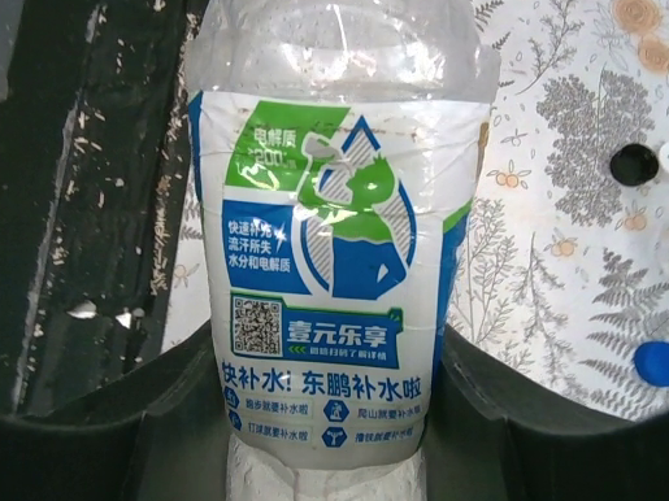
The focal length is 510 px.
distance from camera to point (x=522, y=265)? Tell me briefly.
Roughly 0.353m.
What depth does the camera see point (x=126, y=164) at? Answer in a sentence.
Its depth is about 0.364m.
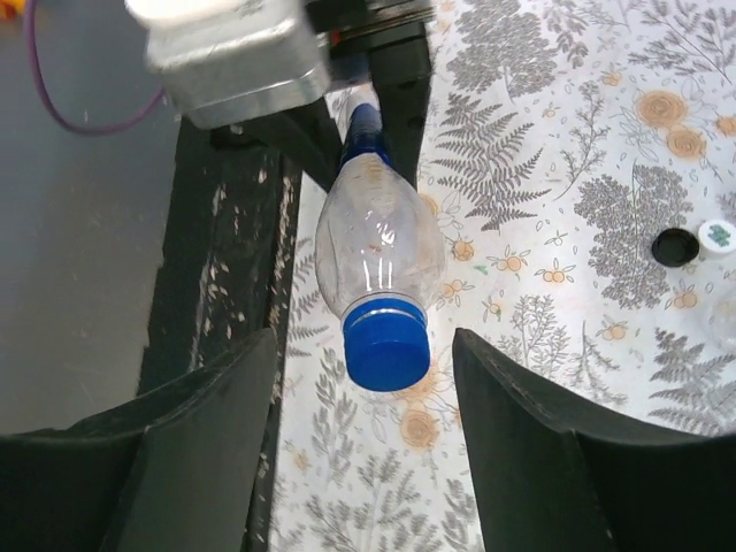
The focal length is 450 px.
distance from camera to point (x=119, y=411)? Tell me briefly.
Roughly 0.082m.
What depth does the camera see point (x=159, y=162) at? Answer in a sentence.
Its depth is about 0.500m.
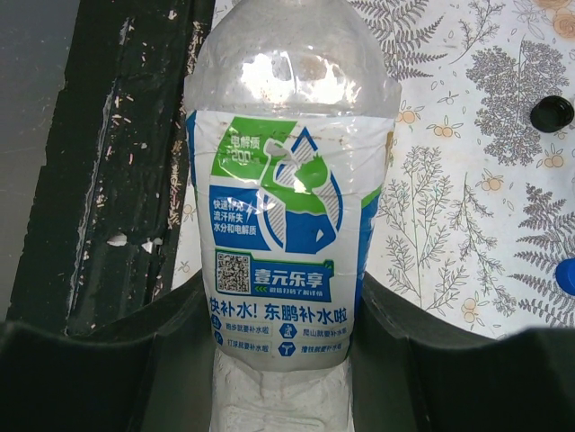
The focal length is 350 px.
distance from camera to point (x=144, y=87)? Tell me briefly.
Roughly 0.349m.
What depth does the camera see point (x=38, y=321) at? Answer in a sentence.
Its depth is about 0.296m.
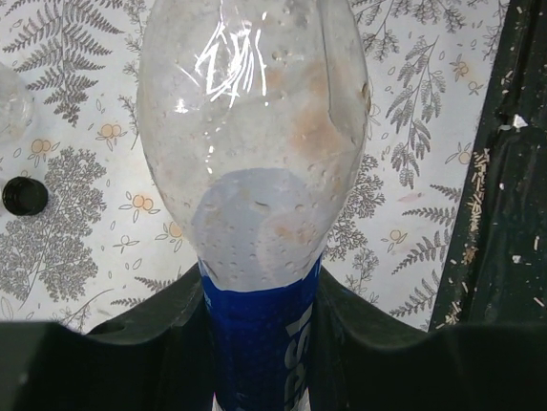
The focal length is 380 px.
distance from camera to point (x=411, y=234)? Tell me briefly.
Roughly 0.269m.
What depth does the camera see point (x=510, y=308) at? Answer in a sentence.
Its depth is about 0.266m.
